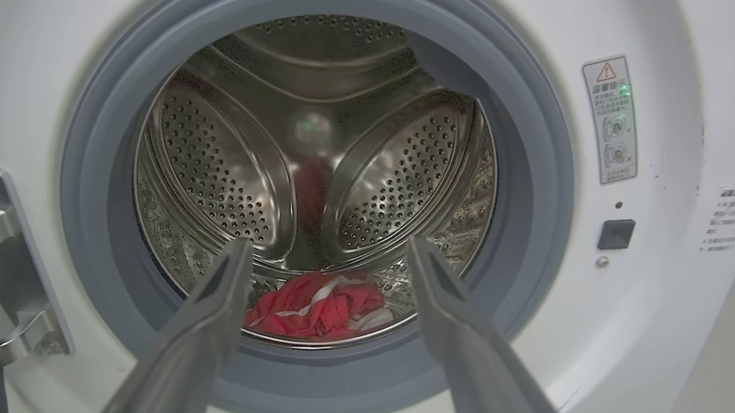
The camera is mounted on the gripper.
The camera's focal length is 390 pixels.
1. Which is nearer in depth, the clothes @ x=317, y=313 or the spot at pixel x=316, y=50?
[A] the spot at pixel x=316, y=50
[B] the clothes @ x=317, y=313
[B]
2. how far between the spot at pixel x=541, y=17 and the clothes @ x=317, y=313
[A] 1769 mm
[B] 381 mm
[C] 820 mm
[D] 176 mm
[B]
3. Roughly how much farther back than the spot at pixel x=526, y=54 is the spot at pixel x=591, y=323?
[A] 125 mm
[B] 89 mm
[B]
